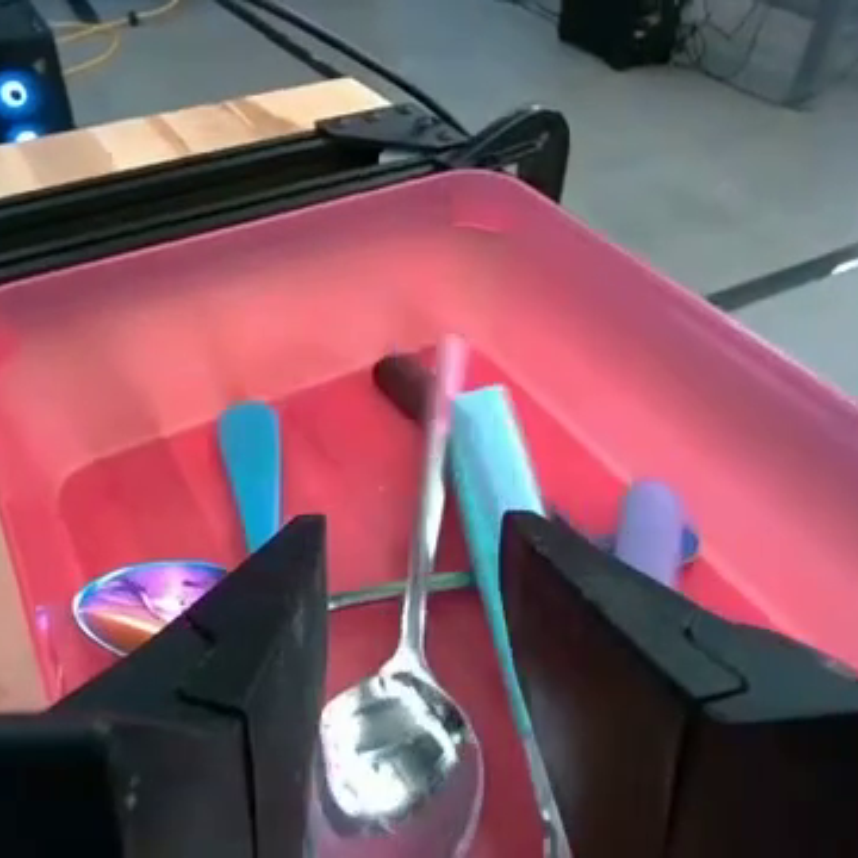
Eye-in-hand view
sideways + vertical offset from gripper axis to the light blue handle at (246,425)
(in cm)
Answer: 5.2 centimeters to the left and 4.0 centimeters down
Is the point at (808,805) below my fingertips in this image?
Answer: yes
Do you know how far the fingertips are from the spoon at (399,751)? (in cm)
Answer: approximately 8.7 centimeters
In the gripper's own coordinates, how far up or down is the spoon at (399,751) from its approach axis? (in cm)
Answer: 7.5 centimeters down
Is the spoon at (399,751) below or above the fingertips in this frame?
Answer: below
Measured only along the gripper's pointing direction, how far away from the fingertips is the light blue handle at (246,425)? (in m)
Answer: approximately 0.161 meters
